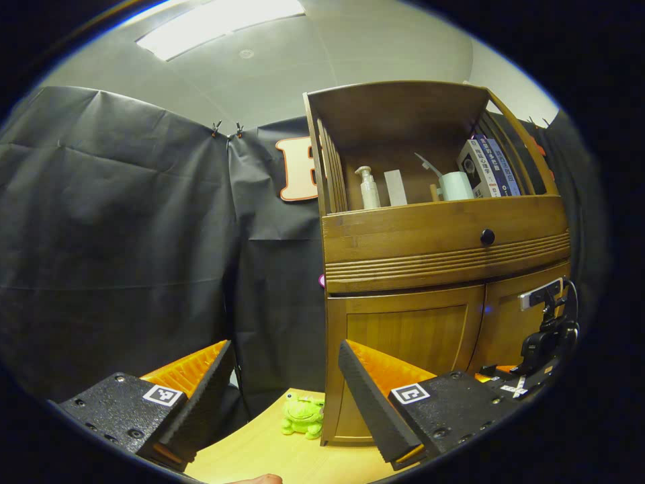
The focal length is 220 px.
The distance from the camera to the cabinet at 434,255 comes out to 31 centimeters.
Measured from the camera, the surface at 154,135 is 40 centimeters away.
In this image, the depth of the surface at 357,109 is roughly 53 centimeters.
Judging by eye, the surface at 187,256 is 49 centimeters from the camera.
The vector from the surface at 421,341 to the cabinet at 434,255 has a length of 17 centimeters.
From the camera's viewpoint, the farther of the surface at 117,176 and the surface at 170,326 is the surface at 170,326.
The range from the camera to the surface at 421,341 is 31 centimeters.
